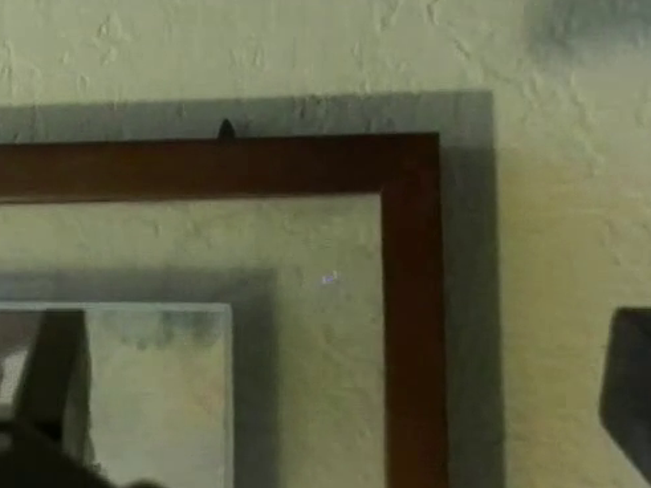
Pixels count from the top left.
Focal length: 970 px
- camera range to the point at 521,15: 294 mm
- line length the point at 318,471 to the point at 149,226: 88 mm
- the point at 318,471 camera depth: 289 mm
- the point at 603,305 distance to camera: 290 mm
